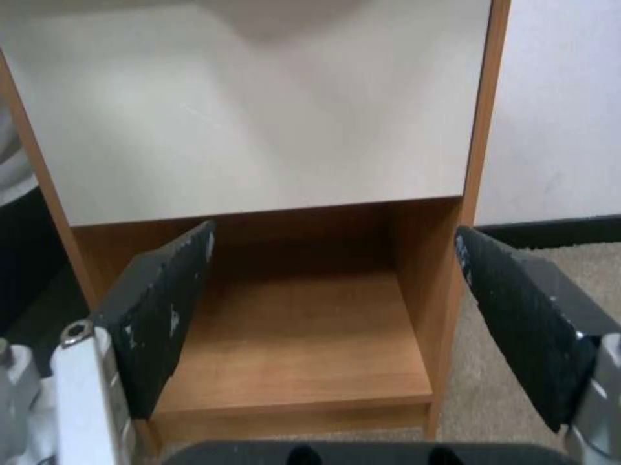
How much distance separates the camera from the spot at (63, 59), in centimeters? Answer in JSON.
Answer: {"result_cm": 22.9}
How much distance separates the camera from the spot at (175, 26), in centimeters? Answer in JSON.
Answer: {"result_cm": 22.1}
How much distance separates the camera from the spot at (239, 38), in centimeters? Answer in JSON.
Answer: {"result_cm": 22.5}
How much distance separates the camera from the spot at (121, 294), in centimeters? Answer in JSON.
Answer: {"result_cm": 8.4}
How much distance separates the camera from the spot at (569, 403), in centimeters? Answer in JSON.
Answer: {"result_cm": 6.8}
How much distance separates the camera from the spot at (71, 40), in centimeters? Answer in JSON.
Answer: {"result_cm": 22.4}
